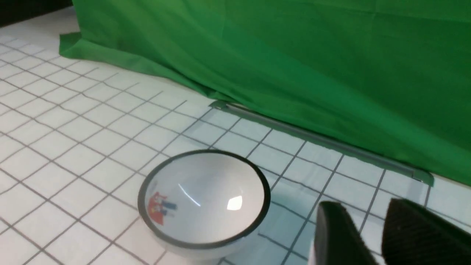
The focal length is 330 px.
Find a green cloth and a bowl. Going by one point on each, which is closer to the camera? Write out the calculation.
Green cloth: at (349, 67), depth ≈ 37.7 cm
Bowl: at (203, 197), depth ≈ 32.2 cm
Comparison: 32.2 < 37.7
Closer: bowl
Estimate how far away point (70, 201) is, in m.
0.35
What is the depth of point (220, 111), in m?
0.48
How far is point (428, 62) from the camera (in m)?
0.33
